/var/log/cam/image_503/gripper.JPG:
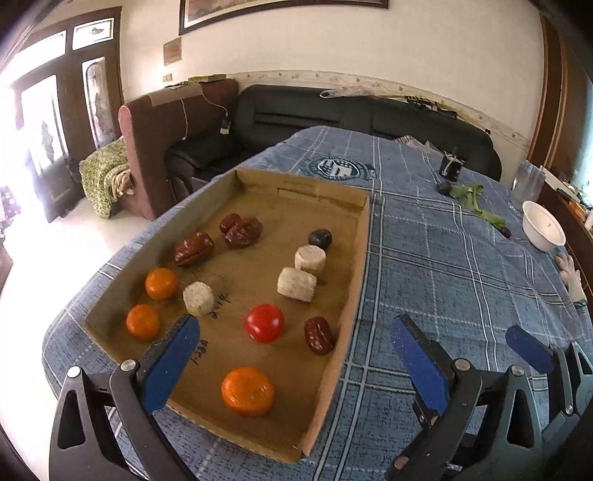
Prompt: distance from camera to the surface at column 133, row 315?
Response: 0.150 meters

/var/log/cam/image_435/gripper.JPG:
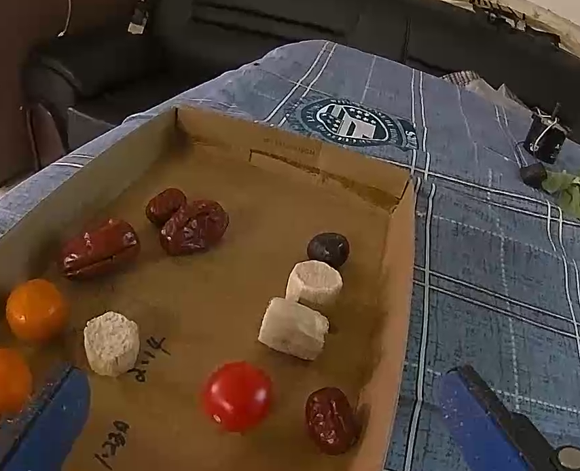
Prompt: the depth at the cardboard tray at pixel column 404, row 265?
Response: 0.241 meters

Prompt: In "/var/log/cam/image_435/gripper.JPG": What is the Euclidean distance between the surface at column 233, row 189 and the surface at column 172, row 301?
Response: 0.119 meters

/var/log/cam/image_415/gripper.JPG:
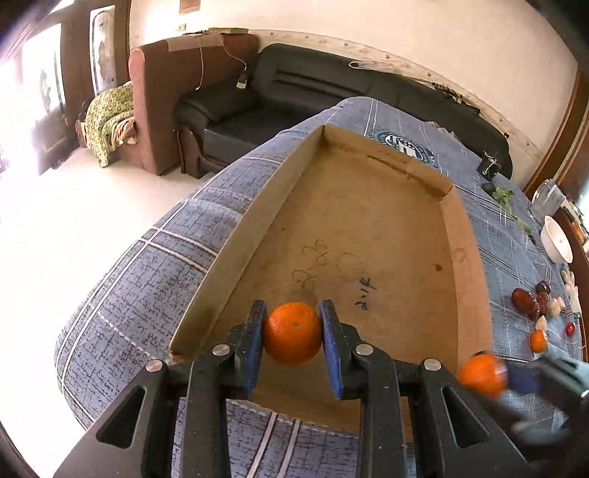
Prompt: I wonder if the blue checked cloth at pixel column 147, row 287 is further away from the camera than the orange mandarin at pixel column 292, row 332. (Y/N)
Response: Y

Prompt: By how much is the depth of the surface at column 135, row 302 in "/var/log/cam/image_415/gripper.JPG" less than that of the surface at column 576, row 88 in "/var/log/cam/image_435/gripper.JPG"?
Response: 0.988 meters

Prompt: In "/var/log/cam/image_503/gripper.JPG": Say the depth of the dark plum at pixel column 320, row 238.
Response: 0.245 meters

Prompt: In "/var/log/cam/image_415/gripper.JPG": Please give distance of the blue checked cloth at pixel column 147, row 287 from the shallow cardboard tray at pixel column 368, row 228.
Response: 0.194 meters

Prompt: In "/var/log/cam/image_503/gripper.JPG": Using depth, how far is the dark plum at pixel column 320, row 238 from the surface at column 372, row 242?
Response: 0.077 meters

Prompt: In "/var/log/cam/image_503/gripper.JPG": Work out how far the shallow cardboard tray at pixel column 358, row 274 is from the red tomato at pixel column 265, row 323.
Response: 0.093 meters

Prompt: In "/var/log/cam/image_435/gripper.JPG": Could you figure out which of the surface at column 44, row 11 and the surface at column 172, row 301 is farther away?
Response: The surface at column 44, row 11

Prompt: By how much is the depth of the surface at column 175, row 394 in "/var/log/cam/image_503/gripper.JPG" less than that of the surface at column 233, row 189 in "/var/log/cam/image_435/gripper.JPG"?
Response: 0.182 meters

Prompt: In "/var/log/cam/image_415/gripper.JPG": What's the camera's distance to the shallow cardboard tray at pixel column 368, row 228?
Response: 0.208 meters

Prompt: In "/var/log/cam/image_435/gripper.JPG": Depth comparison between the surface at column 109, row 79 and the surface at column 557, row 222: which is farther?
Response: The surface at column 109, row 79

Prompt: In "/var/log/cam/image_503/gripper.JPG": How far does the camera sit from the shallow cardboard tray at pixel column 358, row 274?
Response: 0.199 meters

